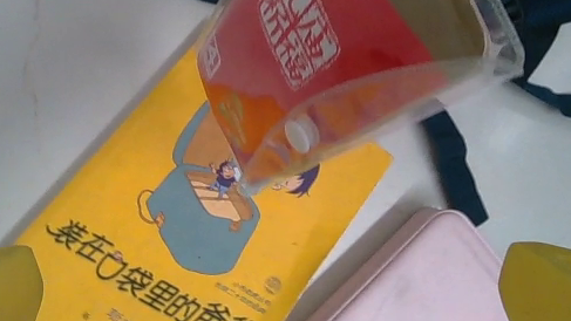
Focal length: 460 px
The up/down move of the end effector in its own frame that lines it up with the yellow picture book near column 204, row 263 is 126 mm down.
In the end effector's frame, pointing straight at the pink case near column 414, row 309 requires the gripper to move down.
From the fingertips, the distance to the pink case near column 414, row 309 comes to 210 mm.
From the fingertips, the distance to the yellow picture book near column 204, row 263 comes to 181 mm.
